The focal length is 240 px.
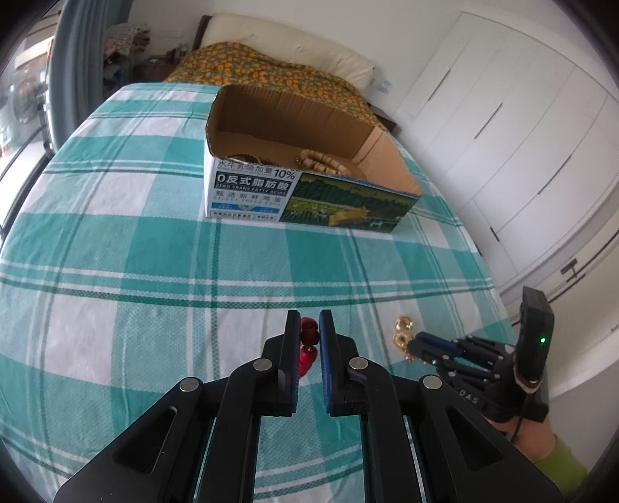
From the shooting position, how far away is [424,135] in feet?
6.88

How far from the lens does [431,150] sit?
80.22 inches

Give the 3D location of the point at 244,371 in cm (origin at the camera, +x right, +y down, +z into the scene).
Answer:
(-2.2, 4.0, 7.4)

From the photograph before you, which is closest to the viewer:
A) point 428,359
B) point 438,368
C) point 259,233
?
point 438,368

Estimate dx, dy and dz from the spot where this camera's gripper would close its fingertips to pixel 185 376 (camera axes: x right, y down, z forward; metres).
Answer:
(-0.094, 0.058, 0.021)

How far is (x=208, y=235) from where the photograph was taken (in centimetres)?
23.2

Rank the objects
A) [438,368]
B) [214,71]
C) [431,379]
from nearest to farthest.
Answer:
[431,379] → [438,368] → [214,71]

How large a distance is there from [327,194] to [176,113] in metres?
0.35

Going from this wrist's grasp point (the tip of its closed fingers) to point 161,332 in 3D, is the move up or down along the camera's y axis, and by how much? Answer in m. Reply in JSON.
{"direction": "down", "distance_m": 0.028}

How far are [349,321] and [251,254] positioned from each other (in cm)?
12.4

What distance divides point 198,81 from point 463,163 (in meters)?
2.23

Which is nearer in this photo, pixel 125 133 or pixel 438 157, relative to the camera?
pixel 125 133

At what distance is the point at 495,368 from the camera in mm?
174

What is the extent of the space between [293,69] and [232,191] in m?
2.01

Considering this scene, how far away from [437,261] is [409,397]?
371mm

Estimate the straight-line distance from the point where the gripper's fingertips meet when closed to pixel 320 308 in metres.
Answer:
0.11

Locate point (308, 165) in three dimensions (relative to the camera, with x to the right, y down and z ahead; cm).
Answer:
(0.2, -13.9, 34.5)

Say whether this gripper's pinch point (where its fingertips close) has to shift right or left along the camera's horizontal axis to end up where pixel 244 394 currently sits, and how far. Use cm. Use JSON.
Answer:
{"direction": "left", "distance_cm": 1.9}

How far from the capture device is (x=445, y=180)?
1.93 metres

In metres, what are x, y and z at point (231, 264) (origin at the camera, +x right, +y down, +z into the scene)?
(-0.074, 0.008, 0.225)

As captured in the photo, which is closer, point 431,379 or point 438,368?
point 431,379

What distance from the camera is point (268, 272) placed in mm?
237

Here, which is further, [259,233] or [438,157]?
[438,157]

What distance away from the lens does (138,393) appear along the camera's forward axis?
125mm

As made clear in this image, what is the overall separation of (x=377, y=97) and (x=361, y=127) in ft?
8.27

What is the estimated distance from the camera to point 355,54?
166.5 centimetres

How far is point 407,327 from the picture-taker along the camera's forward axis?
0.26 metres
